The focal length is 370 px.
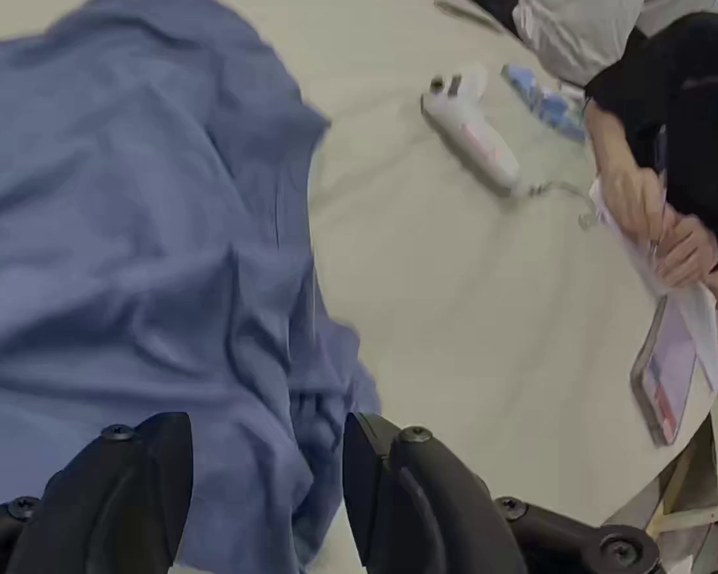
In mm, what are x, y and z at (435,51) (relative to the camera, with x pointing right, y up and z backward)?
(117, 302, -420)

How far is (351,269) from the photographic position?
0.203 metres

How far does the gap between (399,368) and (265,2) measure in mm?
457

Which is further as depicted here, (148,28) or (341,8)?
(341,8)

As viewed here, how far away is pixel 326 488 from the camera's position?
136mm

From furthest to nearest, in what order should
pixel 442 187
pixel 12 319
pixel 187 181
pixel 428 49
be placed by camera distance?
pixel 428 49 → pixel 442 187 → pixel 187 181 → pixel 12 319

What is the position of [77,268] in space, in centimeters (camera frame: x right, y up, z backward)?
(-13.5, 0.7, -14.2)

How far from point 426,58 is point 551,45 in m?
0.833

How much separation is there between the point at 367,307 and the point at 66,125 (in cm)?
23.3

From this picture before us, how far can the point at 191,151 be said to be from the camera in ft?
0.643

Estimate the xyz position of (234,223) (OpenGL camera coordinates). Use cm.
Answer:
(-6.4, 3.3, -18.2)

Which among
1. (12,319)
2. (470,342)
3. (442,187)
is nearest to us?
(12,319)

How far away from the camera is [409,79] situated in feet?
1.123

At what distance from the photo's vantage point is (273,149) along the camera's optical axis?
214 mm

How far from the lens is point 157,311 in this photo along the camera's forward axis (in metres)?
0.147

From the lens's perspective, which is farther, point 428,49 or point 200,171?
point 428,49

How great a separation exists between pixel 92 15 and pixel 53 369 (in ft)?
1.029

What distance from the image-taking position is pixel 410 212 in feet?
0.788

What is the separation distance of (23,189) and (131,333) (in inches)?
4.74

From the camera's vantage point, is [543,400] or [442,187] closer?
[543,400]

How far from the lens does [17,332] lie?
4.51 inches

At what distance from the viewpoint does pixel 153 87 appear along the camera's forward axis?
208 millimetres

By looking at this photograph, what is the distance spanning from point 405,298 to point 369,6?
0.493 m
